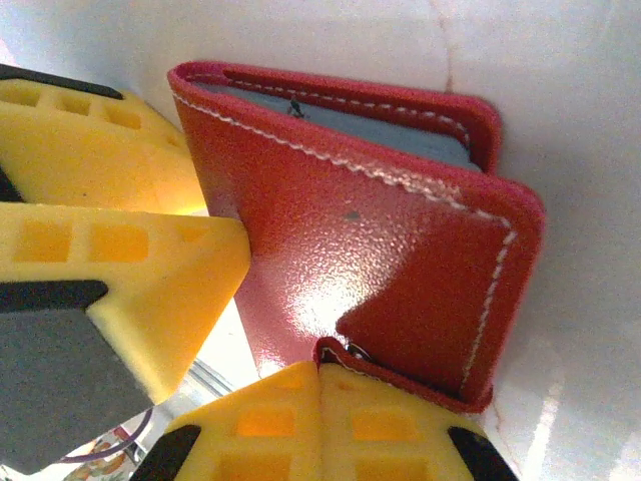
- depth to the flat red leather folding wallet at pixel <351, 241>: 0.071 m
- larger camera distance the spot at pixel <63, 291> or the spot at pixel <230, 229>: the spot at pixel <230, 229>
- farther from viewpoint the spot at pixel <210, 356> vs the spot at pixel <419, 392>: the spot at pixel <210, 356>
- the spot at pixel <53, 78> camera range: 0.107 m
